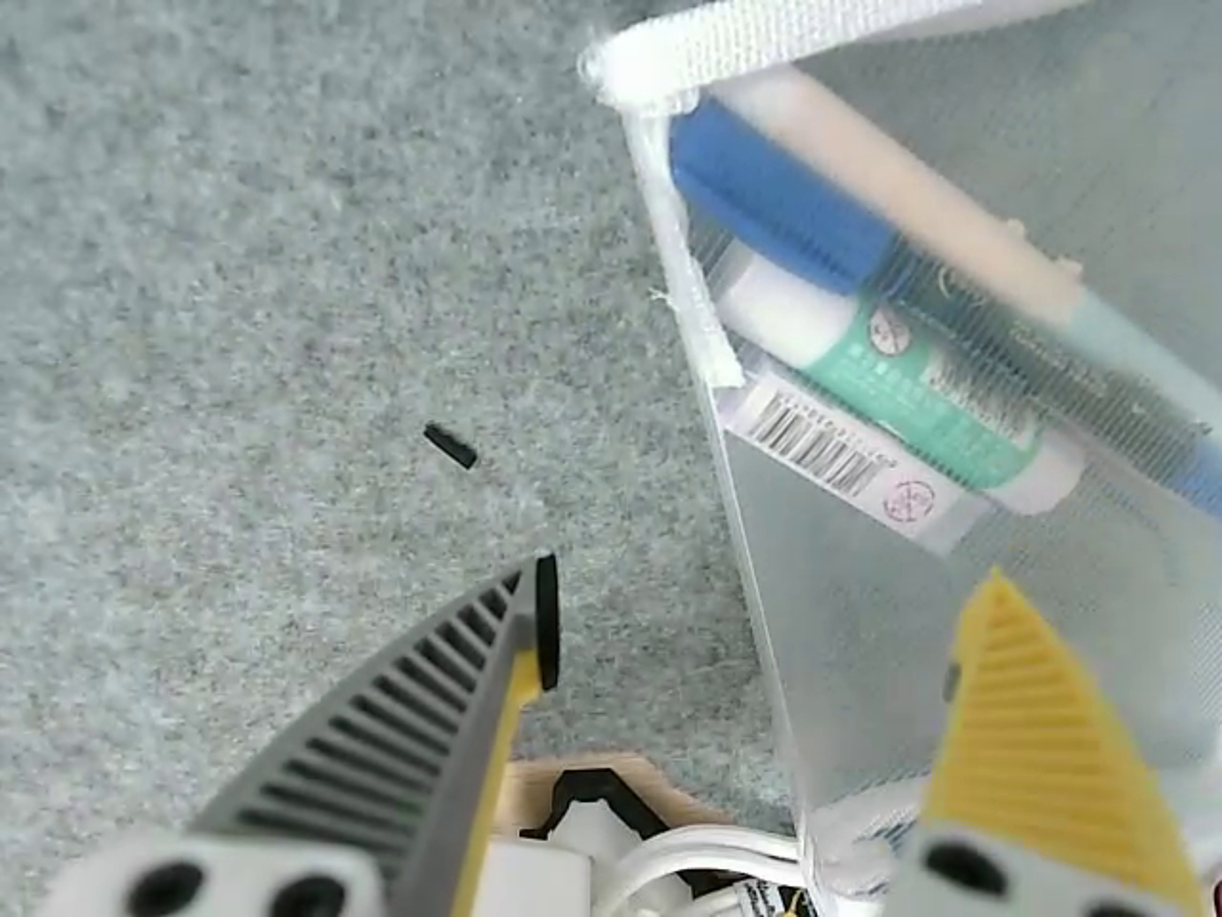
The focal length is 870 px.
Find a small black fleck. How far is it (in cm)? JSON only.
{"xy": [453, 446], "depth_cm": 18.7}
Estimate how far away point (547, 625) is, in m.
0.12
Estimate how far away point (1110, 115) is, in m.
0.16
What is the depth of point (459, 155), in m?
0.16
